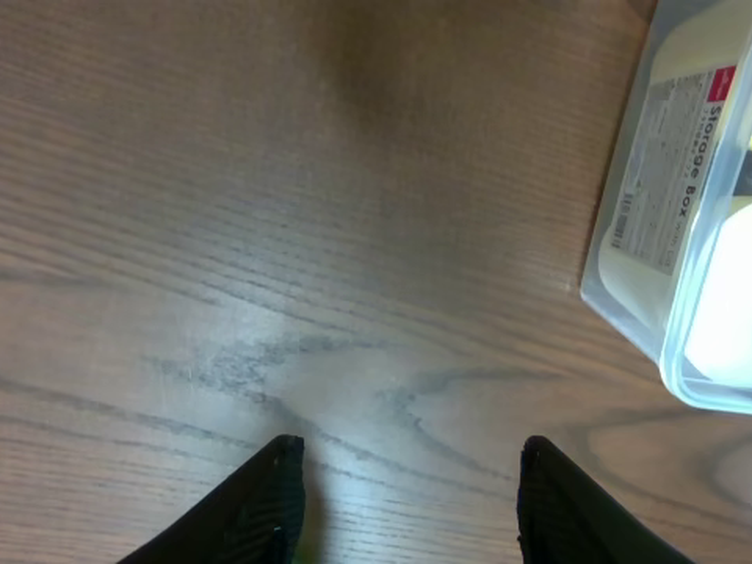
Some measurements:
How far to the left or right of where the gripper is pointing is the container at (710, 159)? A rough figure will do. Write numbers in words. -> Eleven centimetres to the right.
In the approach direction, what's the distance between the fingertips and the container? A rough figure will do. Write numbers in words. -> Eleven centimetres.
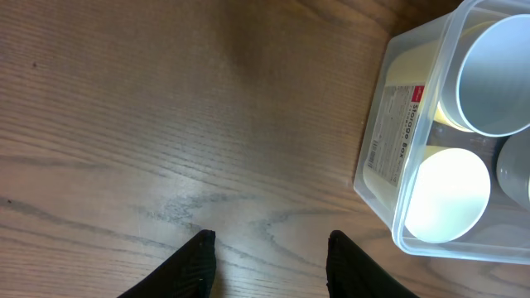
How far to the left or right of where the gripper is pointing is the container at (495, 241)? A rough figure will do. Write numbers in words. -> Thirty centimetres to the right.
In the approach direction, what's the distance between the fingertips and the container at (495, 241)? A rough figure will do. Write numbers in words. -> Nineteen centimetres.
